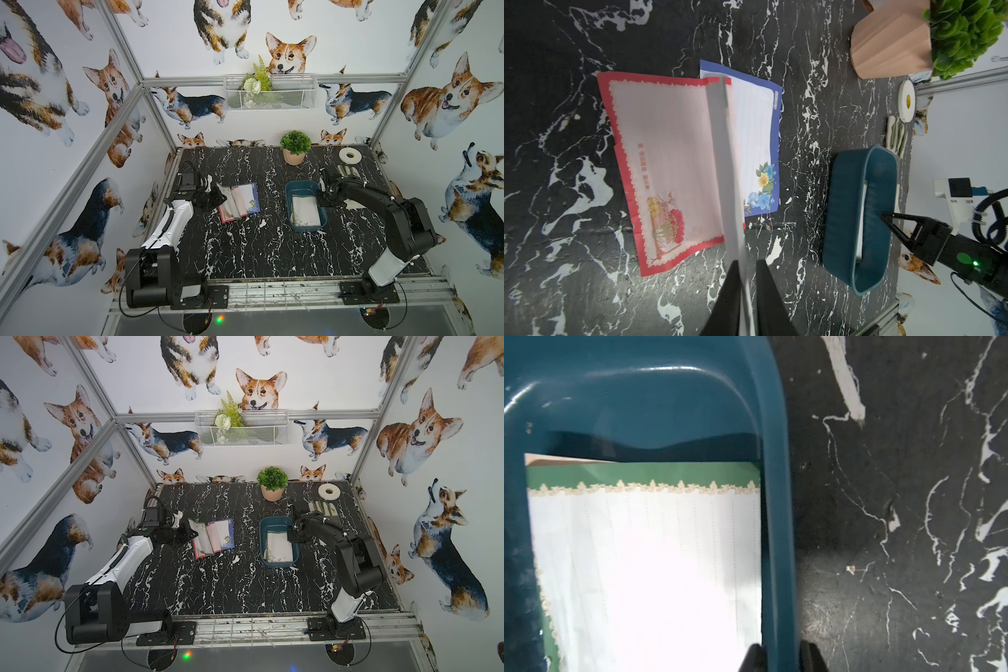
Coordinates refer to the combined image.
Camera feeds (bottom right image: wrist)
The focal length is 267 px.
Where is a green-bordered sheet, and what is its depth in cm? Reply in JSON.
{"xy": [645, 572], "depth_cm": 12.4}
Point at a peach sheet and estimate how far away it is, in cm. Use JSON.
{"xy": [539, 463], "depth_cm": 11.8}
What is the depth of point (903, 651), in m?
0.140
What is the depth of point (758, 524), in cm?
11.6
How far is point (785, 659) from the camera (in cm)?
6.9
